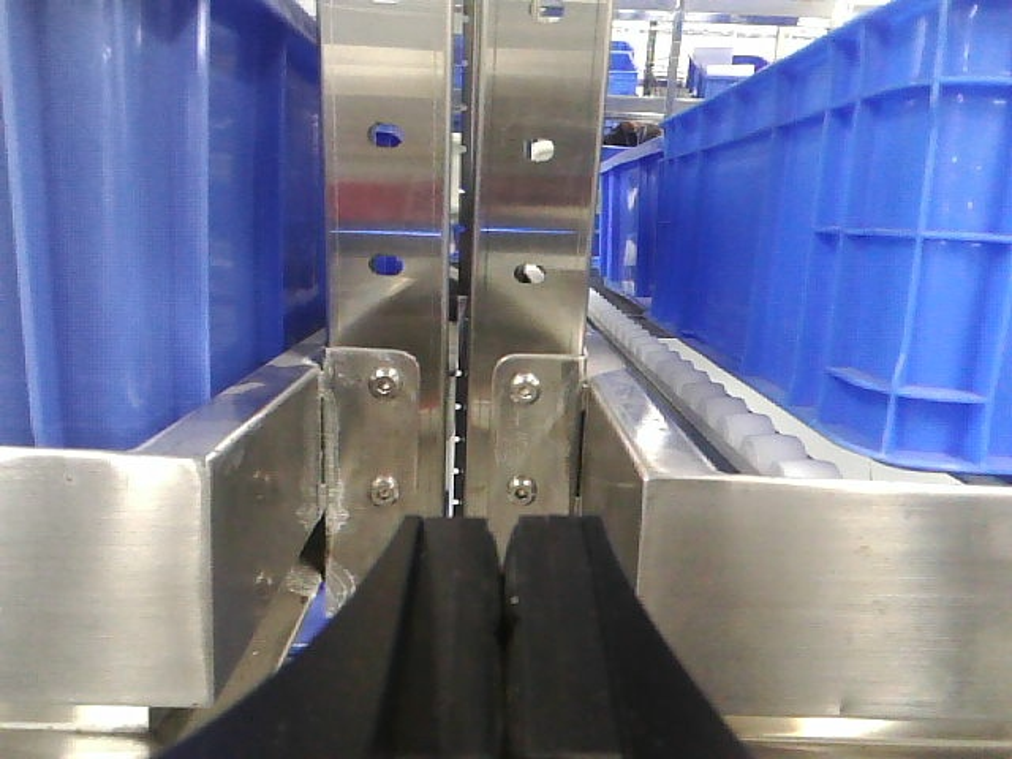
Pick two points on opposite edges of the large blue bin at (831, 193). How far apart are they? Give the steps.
True span ~ 16.3 cm
Endpoints: (831, 33), (831, 437)
Span in the image = 437 - 33 = 404 px
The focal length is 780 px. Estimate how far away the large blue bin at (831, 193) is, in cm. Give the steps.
Depth = focal length * true span / span in the image = 780 * 16.3 / 404 = 31.5 cm
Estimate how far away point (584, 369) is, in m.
0.33
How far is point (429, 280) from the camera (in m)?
0.30
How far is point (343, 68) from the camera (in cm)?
26.1
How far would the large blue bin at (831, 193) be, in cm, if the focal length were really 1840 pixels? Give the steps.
Depth = focal length * true span / span in the image = 1840 * 16.3 / 404 = 74.2 cm
